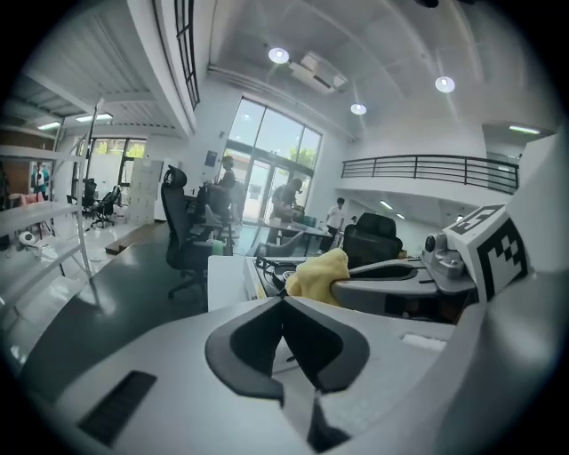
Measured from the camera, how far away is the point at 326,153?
4.71m

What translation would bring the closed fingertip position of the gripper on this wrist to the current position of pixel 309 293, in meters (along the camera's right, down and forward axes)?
(0.020, 0.015, 0.022)

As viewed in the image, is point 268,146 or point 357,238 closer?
point 357,238

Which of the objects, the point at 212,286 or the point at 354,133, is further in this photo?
the point at 354,133

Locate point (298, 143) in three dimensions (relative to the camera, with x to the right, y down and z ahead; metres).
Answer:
(0.568, -3.203, 4.529)

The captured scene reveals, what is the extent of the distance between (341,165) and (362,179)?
1.22 metres

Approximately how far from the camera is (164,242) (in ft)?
6.39

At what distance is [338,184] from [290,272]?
5550 millimetres

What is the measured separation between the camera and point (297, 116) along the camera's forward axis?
404.1 cm

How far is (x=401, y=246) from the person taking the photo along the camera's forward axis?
36.46 inches

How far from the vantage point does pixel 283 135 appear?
4.26 m

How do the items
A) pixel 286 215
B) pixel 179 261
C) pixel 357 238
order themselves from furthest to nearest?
pixel 286 215, pixel 357 238, pixel 179 261

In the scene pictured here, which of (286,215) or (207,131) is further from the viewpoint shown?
(207,131)

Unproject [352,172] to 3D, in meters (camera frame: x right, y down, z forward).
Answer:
(2.656, -2.148, 4.600)

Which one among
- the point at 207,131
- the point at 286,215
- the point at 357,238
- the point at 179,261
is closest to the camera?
the point at 179,261

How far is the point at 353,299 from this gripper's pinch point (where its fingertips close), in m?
0.06

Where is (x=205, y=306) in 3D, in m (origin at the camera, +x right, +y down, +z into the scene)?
(-0.717, 0.720, 1.047)

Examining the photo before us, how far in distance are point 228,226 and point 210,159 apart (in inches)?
120.33

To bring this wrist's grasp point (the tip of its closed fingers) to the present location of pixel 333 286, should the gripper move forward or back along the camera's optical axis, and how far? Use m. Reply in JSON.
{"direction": "forward", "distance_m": 0.023}

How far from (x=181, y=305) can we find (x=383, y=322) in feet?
4.88

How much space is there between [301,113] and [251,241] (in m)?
4.89

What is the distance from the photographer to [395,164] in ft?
10.61

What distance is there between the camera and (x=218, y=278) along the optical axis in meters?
0.41

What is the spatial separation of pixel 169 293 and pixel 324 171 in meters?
5.51

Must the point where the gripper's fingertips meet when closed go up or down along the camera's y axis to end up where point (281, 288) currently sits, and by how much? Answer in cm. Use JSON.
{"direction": "down", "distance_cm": 10.3}

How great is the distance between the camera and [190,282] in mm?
1038

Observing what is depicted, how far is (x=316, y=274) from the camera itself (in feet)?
0.44
